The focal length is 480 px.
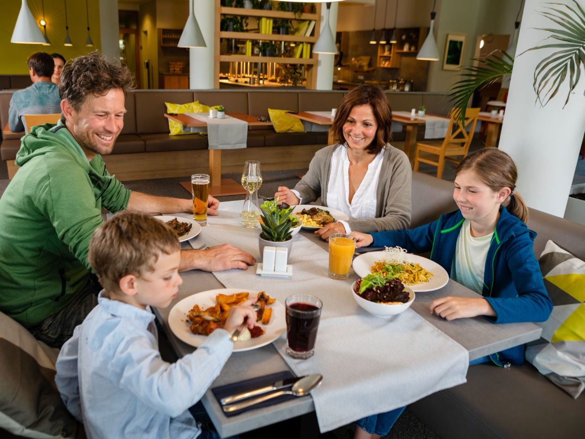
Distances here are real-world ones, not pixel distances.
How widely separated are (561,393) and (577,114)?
1957 millimetres

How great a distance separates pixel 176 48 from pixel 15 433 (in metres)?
12.1

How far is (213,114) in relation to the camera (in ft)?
17.0

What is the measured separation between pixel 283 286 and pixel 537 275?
2.53ft

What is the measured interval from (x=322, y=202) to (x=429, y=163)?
12.7 feet

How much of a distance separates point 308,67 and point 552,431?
6.85 metres

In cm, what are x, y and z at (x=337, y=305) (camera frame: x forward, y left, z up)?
(129, -12, -23)

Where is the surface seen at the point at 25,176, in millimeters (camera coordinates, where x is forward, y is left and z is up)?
(1423, 795, 127)

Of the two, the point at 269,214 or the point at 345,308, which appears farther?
the point at 269,214

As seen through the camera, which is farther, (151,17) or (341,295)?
(151,17)

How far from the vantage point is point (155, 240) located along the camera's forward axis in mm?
1042

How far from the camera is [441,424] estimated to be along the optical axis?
62.0 inches

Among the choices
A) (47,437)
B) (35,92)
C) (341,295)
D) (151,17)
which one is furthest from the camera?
(151,17)

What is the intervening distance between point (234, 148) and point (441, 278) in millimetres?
3850

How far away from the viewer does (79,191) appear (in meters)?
1.42

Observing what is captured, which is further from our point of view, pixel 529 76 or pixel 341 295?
pixel 529 76

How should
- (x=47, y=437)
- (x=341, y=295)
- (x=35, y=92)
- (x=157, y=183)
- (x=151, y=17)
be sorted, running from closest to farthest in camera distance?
1. (x=47, y=437)
2. (x=341, y=295)
3. (x=35, y=92)
4. (x=157, y=183)
5. (x=151, y=17)

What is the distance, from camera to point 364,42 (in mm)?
11750

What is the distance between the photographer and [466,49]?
1023 cm

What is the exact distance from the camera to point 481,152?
1693mm

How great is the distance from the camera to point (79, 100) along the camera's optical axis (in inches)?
62.9

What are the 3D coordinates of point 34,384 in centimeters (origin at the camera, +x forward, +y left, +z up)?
(115, 62, -40)

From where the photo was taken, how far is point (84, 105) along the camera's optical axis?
5.24ft
